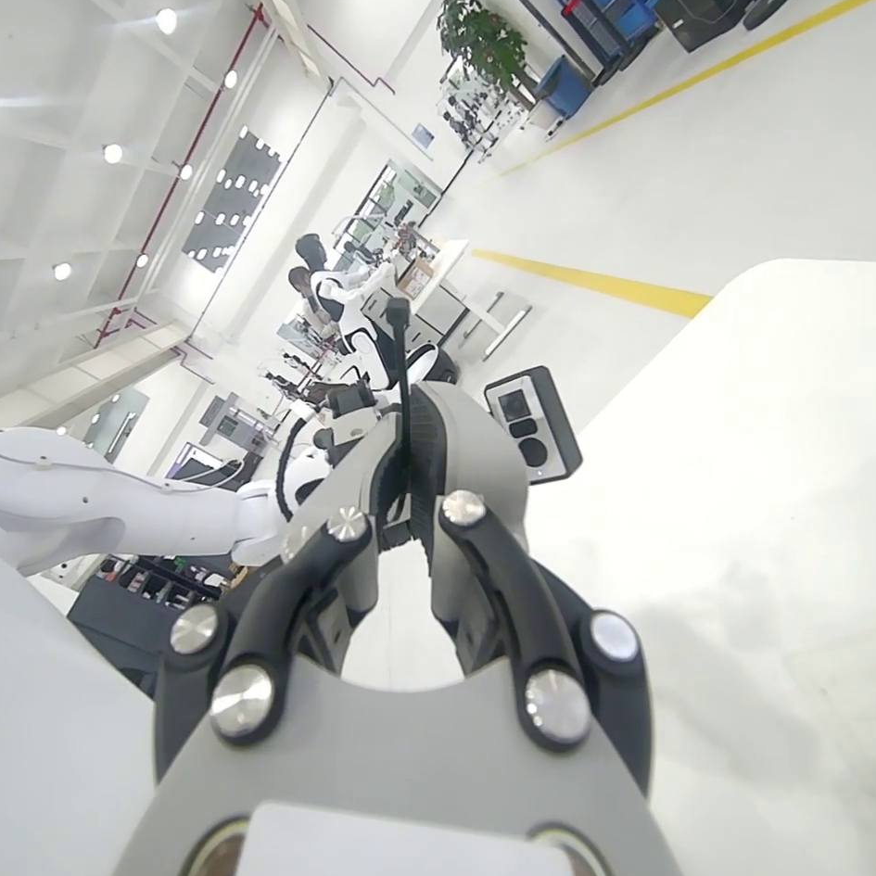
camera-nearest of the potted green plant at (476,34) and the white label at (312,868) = white label
